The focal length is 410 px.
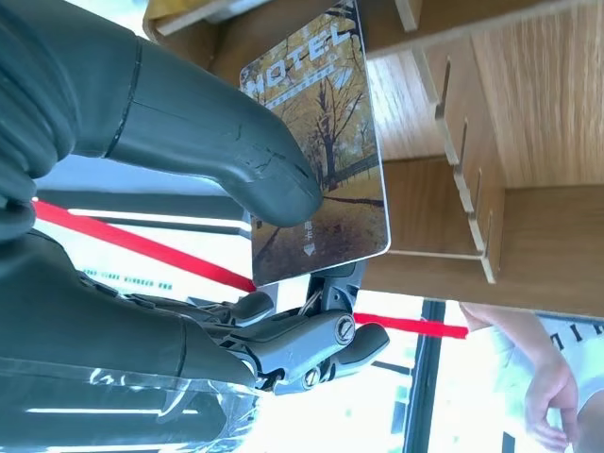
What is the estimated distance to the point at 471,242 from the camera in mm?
186

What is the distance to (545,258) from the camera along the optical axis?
190 mm

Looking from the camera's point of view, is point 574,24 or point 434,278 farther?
point 434,278

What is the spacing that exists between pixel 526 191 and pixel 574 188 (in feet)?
0.070

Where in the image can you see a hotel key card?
[316,142]

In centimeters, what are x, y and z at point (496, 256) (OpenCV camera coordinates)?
(9.6, 1.5, 19.6)

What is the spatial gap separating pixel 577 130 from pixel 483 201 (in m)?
0.053

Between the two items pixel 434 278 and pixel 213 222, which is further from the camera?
pixel 213 222

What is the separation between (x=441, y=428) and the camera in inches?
121.62

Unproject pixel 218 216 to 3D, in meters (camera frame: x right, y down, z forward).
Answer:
(-0.676, -0.080, 3.335)

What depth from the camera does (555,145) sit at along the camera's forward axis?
0.179 metres

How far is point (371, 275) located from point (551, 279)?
90 millimetres

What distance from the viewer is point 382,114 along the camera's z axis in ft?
0.660

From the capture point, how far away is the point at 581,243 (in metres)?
0.184

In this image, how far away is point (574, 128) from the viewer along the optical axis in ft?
0.556

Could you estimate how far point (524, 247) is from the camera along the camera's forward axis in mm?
196
